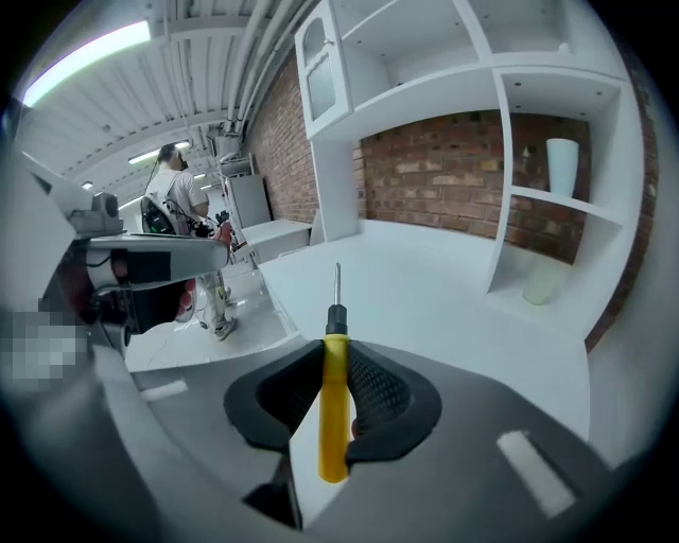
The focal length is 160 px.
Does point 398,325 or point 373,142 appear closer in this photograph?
point 398,325

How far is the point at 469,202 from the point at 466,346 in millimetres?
559

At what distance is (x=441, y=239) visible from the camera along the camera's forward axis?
0.57 metres

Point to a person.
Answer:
(181,203)

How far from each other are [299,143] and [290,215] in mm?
910

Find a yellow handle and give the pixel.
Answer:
[334, 409]

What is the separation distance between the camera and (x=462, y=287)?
35.3cm

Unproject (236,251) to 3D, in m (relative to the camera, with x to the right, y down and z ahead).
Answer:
(-1.286, -0.183, 1.823)

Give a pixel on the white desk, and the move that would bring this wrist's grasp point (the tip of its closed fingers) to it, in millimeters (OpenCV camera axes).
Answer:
(446, 298), offset (260, 23, 226)

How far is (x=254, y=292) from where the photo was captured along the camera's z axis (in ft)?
7.01

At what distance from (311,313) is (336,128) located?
69.6cm

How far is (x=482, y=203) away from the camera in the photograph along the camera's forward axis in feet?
1.50

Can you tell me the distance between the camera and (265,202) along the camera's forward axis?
8.101 ft

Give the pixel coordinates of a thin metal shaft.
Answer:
(337,279)

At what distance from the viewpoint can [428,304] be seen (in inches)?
12.88

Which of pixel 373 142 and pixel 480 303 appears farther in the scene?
pixel 373 142

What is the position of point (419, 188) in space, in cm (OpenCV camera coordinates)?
(36.9, -35.5, 64.2)

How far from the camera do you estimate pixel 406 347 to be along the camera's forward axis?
0.24 metres

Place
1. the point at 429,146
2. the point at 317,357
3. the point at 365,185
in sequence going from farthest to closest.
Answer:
the point at 365,185 → the point at 429,146 → the point at 317,357

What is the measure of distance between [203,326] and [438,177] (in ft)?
8.12

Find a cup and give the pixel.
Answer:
(561, 165)

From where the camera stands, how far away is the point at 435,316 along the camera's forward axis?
0.29 meters
